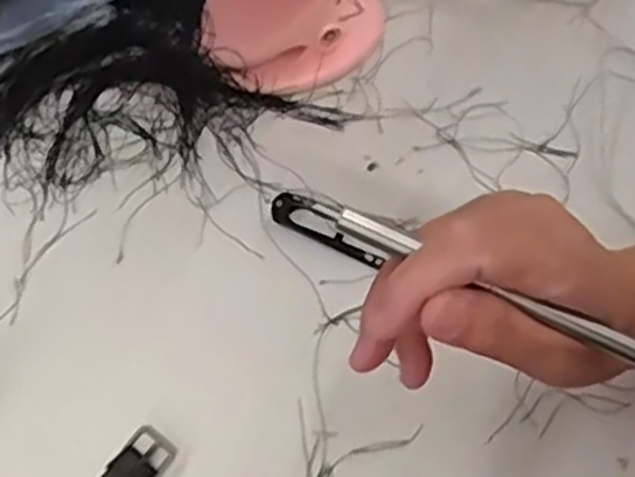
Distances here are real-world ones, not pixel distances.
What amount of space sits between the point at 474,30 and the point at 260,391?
252 millimetres

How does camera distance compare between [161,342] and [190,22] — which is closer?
[161,342]

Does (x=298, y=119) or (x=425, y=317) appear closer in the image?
(x=425, y=317)

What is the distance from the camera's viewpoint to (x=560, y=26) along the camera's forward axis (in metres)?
0.491

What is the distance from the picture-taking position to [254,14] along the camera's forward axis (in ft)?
1.529

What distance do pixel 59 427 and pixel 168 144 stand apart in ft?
0.530

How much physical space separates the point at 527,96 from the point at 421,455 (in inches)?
8.19

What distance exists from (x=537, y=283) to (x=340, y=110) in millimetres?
225

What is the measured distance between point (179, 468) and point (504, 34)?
0.306m

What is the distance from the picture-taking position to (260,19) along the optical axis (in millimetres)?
468

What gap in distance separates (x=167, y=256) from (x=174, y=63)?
12.5 cm

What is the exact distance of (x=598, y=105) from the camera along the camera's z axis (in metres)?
0.466

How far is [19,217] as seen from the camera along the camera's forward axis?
473mm

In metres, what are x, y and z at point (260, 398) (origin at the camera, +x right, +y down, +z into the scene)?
(-0.028, 0.079, 0.421)

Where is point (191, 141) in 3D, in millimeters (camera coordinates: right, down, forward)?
(-71, -55, 475)

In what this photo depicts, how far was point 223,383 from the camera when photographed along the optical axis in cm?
42.8

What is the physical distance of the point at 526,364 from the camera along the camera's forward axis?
0.993ft

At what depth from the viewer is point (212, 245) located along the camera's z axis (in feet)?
1.509

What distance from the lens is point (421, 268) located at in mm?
279

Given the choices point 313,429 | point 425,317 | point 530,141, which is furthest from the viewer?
point 530,141

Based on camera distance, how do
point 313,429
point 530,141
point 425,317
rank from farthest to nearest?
point 530,141 → point 313,429 → point 425,317

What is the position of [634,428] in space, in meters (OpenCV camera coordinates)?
(0.150, 0.090, 0.397)
